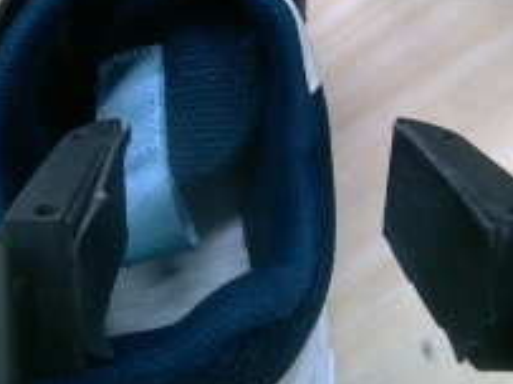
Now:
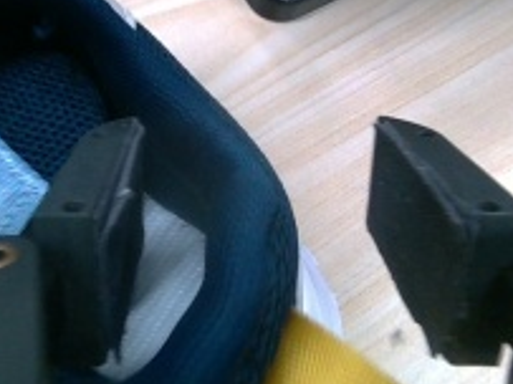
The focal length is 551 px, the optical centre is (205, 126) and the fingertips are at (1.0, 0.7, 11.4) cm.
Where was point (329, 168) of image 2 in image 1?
[429, 92]
